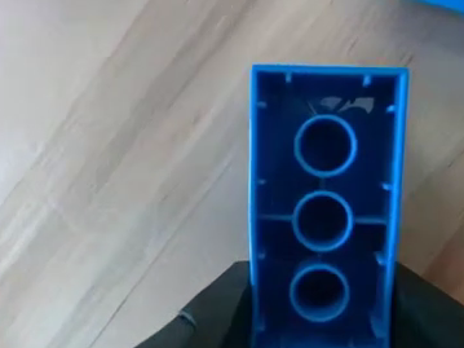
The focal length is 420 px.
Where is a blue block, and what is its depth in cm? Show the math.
Pixel: (326, 109)
Endpoints: (250, 215), (398, 219)
Span in pixels = √((398 − 250)² + (219 − 215)²) = 148 px
Physical span ≈ 3.1 cm
Depth = focal length × physical span / span in pixels = 420 × 3.1 / 148 = 8.8 cm
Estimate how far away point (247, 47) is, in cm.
11.2
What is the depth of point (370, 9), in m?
0.107
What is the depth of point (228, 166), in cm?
11.6
